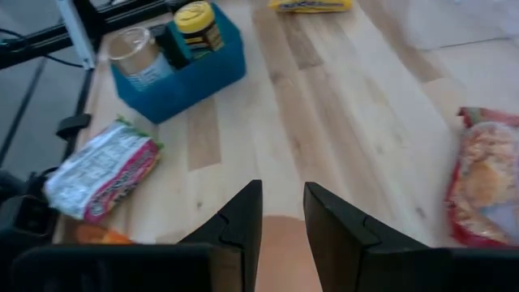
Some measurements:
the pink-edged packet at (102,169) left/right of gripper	left
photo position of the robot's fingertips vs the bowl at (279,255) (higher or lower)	higher
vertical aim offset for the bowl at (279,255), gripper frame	down: 13.7 centimetres
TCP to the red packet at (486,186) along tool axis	9.4 centimetres
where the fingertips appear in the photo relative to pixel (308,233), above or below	above
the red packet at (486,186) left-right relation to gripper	right
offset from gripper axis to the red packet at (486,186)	right: 17.6 centimetres and down: 5.0 centimetres
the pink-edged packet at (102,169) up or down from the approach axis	down
